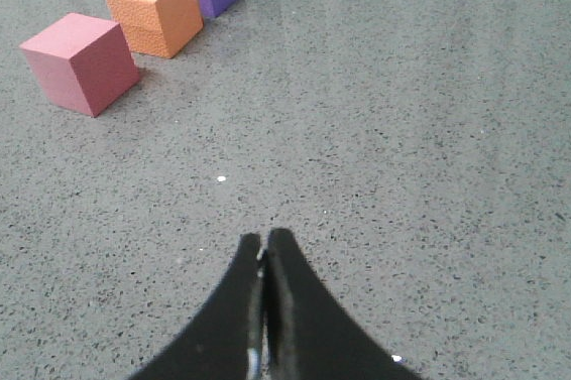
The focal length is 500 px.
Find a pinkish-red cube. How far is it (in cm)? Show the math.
Pixel: (81, 61)
Opposite edges: (58, 21), (110, 103)
Apparent size = √((110 − 58)² + (103 − 21)²) = 97 px
Actual size ≈ 8.3 cm
Distance = focal length × actual size / apparent size = 500 × 8.3 / 97 = 42.8 cm
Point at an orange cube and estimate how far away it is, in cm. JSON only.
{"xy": [154, 3], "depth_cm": 44.3}
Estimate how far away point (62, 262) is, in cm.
31.4
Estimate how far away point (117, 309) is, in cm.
28.4
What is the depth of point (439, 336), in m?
0.25
